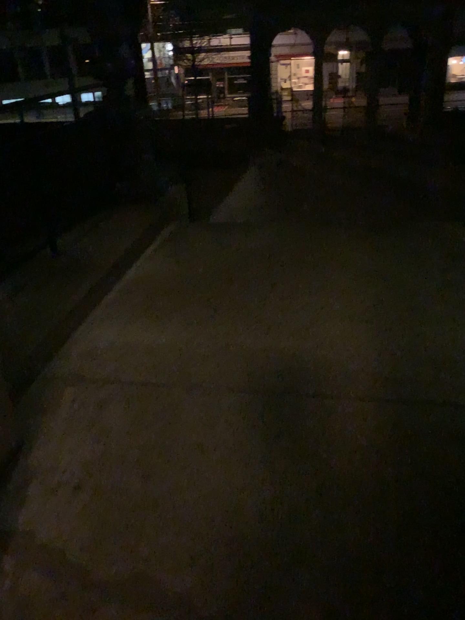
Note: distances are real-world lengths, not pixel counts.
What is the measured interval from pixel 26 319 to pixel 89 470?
1.02 m

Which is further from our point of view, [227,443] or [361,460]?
[227,443]

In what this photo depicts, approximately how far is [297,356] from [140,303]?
113 cm

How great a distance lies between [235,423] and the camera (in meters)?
2.19

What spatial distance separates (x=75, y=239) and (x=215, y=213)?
4.91ft

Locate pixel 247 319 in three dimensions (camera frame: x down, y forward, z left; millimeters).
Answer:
(95, 2988, -90)

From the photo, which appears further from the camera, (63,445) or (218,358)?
(218,358)

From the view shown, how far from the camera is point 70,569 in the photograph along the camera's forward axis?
5.33 ft

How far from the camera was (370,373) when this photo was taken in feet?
8.05

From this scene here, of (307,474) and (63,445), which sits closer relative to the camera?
(307,474)

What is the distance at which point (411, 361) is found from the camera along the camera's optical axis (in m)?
2.52

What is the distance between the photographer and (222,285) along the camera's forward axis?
3406 millimetres

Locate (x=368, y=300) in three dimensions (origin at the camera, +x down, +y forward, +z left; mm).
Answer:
(-18, 3109, -824)

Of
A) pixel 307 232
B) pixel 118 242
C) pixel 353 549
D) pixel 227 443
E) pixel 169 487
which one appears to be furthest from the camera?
pixel 307 232

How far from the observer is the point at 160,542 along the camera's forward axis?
169 centimetres

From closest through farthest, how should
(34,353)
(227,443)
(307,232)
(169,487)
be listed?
(169,487) → (227,443) → (34,353) → (307,232)

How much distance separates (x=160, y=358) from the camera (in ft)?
8.79

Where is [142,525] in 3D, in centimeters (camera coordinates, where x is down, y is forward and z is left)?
(76, 175, 30)

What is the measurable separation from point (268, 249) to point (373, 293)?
3.37 ft

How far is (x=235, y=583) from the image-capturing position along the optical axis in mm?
1550

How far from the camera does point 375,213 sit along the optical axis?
4.65 meters

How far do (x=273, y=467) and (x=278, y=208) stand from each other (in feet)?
11.1

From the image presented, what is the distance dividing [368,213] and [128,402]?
10.3 ft
